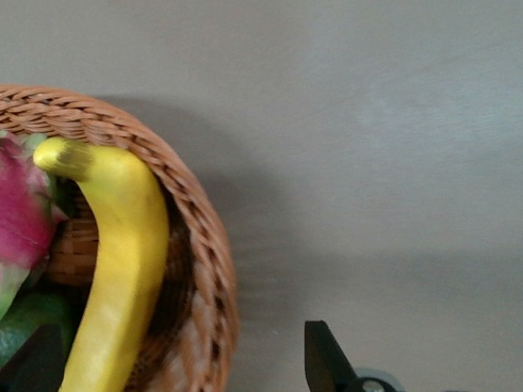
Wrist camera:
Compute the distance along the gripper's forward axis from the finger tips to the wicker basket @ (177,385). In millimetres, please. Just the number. 71
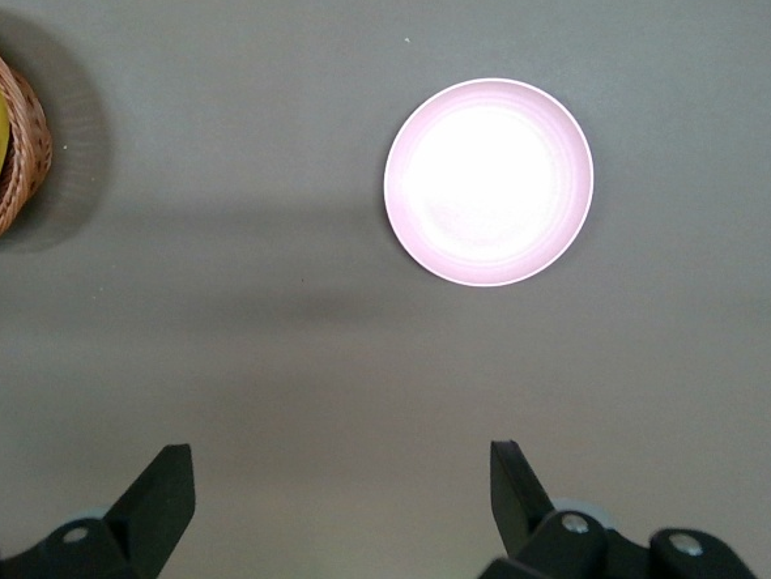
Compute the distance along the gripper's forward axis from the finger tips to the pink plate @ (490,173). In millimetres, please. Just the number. 344
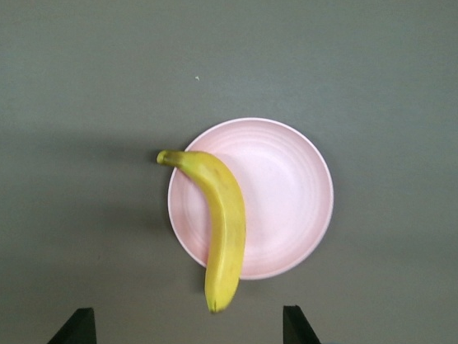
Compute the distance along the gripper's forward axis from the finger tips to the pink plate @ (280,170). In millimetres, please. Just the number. 233
